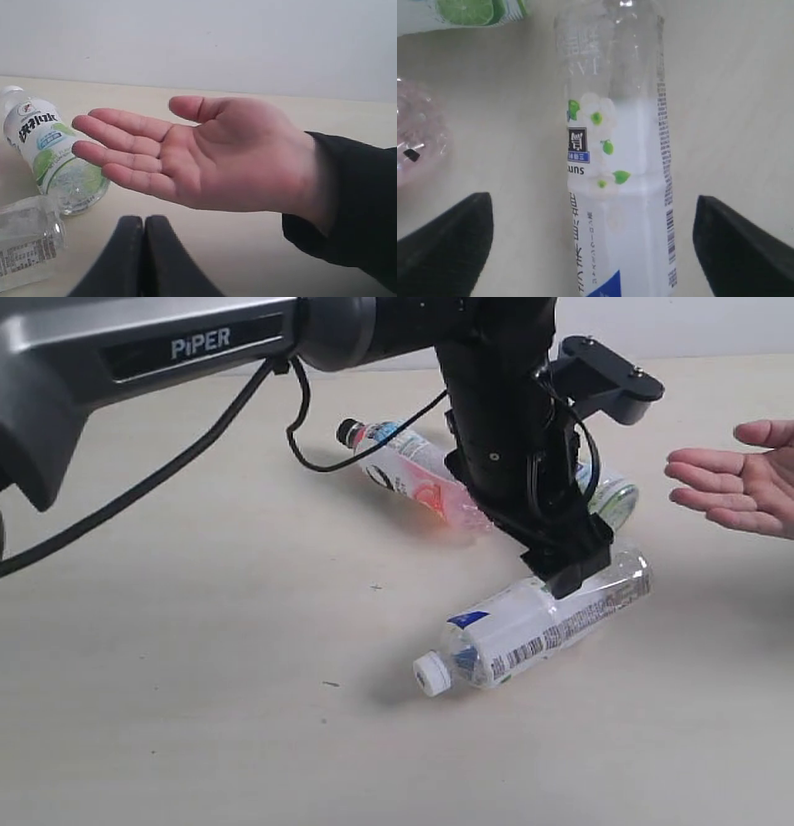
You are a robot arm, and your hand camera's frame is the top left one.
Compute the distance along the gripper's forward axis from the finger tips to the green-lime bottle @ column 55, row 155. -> 25.2 cm
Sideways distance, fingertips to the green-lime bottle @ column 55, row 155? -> left 7.7 cm
